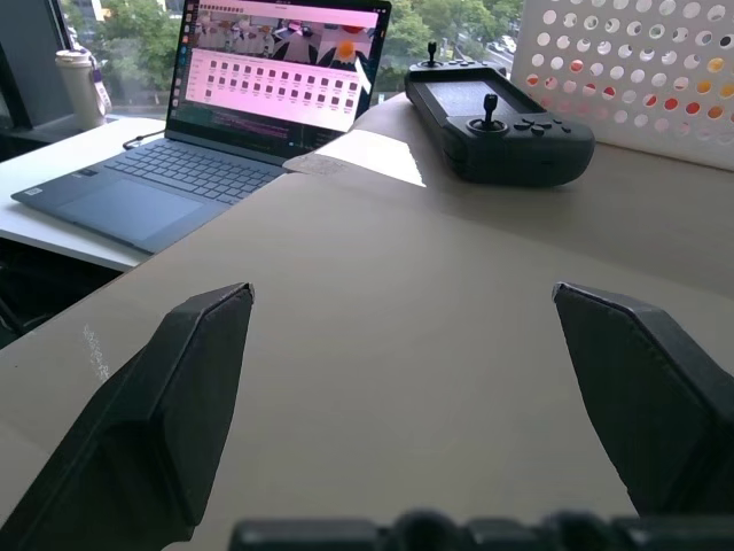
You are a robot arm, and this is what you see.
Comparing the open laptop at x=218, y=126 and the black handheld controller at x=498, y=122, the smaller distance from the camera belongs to the black handheld controller.
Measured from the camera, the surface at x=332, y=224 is 243 millimeters away.
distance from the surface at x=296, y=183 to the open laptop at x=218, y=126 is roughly 408 millimeters
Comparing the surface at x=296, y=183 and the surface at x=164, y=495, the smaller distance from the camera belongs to the surface at x=164, y=495.
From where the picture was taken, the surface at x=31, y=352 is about 162 millimeters away.
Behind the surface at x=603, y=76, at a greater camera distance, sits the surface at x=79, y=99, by 467 millimeters.
